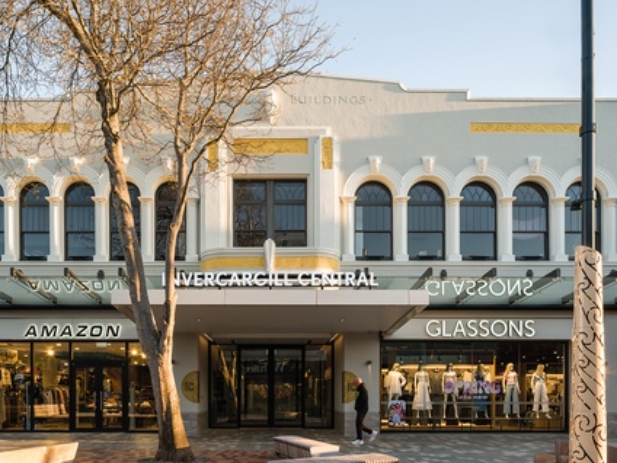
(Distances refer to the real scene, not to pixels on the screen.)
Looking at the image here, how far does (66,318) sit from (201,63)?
10614 mm

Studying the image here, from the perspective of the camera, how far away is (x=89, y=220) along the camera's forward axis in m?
22.9

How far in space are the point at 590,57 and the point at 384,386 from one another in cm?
1311

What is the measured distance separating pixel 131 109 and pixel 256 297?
4.90 metres

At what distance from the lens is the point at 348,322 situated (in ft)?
67.1

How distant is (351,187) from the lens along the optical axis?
75.1 feet

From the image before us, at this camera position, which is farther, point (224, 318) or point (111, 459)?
point (224, 318)

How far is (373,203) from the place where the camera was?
23.2 metres

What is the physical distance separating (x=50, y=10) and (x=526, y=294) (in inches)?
551

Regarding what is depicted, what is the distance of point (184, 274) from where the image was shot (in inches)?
777

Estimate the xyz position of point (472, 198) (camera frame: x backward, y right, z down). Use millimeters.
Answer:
(-23483, 4594, -924)

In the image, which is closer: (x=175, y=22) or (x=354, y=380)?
(x=175, y=22)

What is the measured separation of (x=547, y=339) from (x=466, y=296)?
113 inches

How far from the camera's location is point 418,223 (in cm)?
2334

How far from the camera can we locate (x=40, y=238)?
22.8m

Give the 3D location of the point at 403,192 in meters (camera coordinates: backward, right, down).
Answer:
(-23.00, 2.63, -1.07)

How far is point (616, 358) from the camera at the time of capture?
23021 mm

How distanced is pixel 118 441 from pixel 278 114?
31.4 feet

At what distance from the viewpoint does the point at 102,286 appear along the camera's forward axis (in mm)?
21536

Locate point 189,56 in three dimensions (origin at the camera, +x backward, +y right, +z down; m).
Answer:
(-15.03, -2.18, -3.22)

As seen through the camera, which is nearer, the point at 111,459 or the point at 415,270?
the point at 111,459
